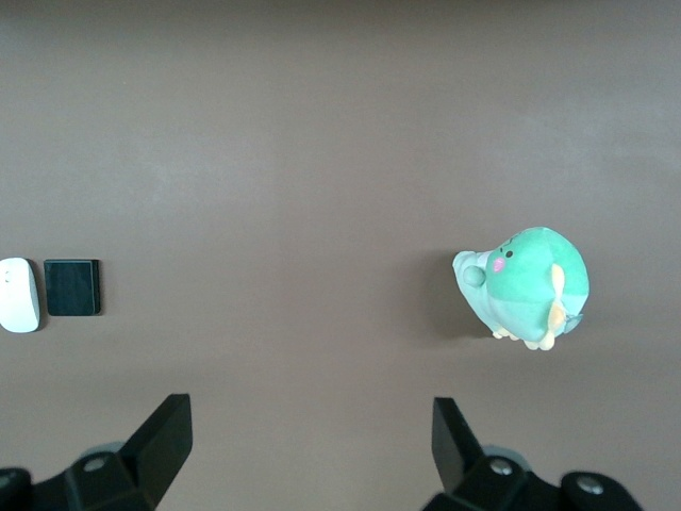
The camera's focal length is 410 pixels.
Q1. Give me the depth of point (x=347, y=60).
A1. 57.9 cm

Q2. Under 28 cm from the camera, point (x=598, y=194)? Reply YES or NO.
A2. NO

Q3. Find the depth of point (x=143, y=147).
A3. 59.8 cm

